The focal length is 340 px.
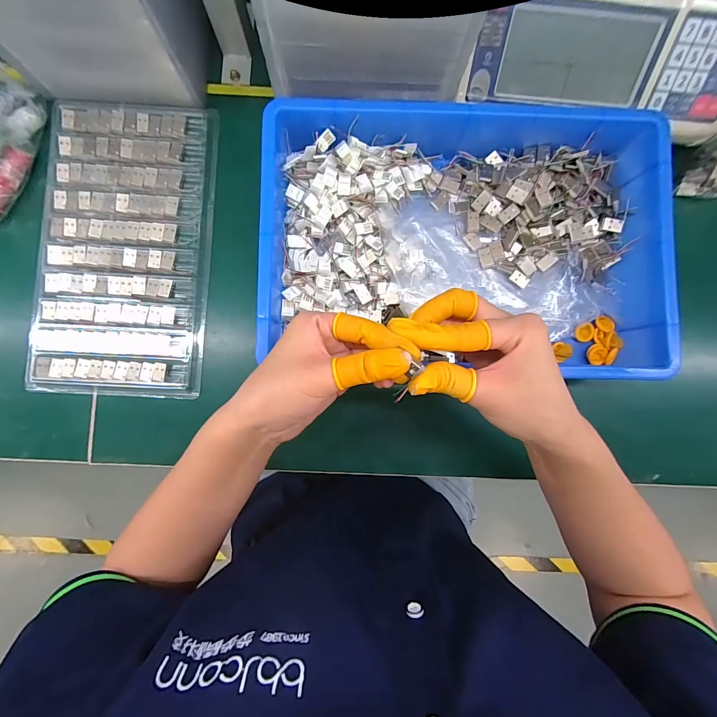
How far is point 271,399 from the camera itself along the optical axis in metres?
0.204

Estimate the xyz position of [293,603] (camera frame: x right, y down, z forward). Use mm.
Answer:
(-39, 150, 206)

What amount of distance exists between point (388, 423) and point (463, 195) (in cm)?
24.6

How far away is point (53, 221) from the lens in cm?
33.6

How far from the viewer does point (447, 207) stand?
0.352m

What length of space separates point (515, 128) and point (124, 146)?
1.271 ft

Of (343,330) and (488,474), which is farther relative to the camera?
(488,474)

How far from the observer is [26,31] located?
1.007 feet

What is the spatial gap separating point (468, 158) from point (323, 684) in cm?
43.0

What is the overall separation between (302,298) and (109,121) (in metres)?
0.272

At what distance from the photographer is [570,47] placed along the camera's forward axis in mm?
308

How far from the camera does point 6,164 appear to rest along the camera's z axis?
32.8 cm

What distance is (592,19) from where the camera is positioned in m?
0.296

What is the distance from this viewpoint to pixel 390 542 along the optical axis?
26.7cm

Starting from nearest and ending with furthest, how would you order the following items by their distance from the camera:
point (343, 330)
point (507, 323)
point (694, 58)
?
1. point (507, 323)
2. point (343, 330)
3. point (694, 58)

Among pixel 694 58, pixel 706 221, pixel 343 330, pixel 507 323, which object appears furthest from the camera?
pixel 706 221

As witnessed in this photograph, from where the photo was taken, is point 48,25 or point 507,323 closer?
point 507,323

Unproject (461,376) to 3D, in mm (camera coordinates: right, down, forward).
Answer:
(63, 11, 205)

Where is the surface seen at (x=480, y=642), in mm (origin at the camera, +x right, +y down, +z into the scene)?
(70, 162, 193)

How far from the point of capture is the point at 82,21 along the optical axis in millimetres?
333

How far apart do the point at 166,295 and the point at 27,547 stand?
1.323 meters

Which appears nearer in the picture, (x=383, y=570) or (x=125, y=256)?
(x=383, y=570)

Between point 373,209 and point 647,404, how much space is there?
357 millimetres
